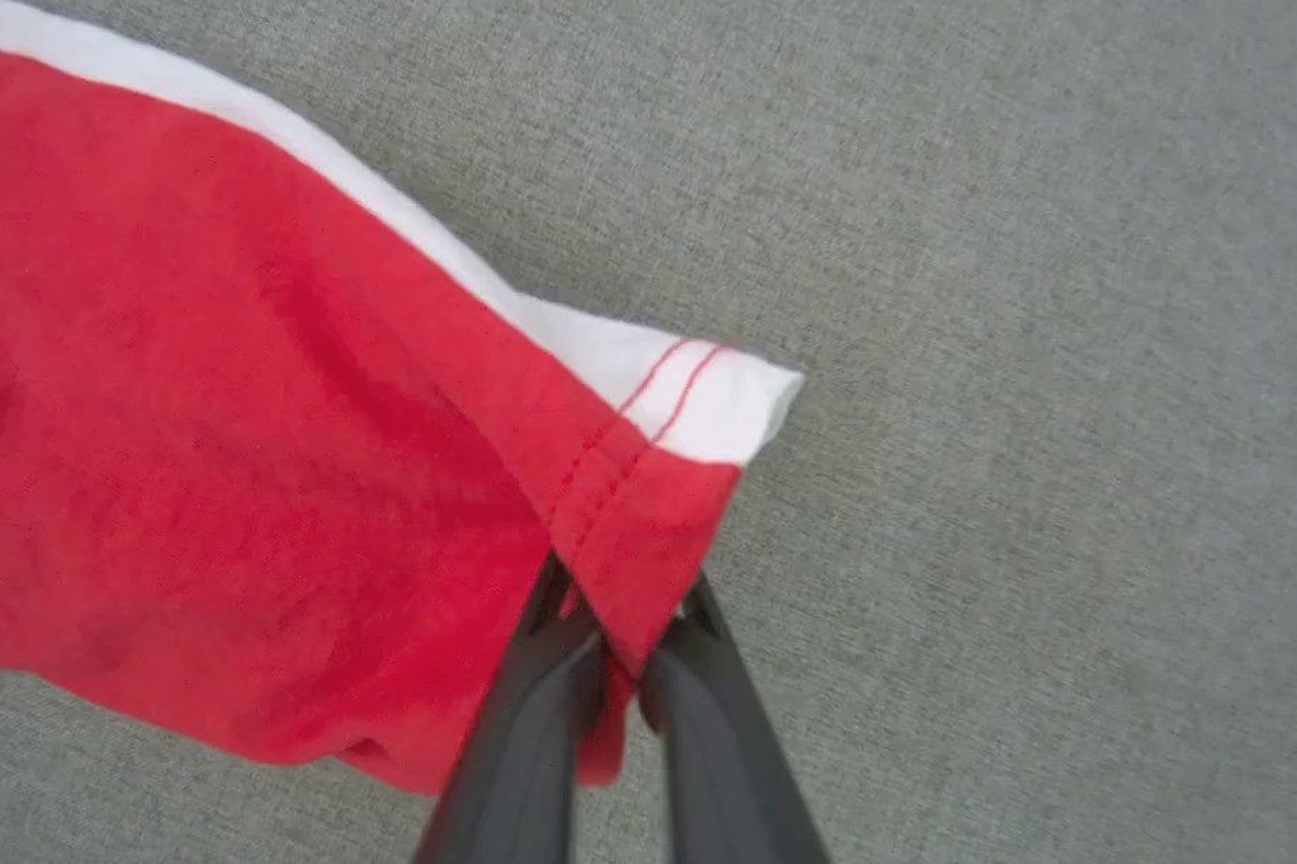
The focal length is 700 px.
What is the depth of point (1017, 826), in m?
0.17
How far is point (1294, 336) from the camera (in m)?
0.19
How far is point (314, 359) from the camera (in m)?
0.15
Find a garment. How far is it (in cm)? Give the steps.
Position in the image: (140, 409)
Opposite edges: (64, 689), (275, 105)
Span in pixels = sqrt((275 - 64)**2 + (689 - 105)**2) = 621 px
Actual span ~ 14.2 cm
Depth = focal length * actual span / span in pixels = 700 * 14.2 / 621 = 16.0 cm
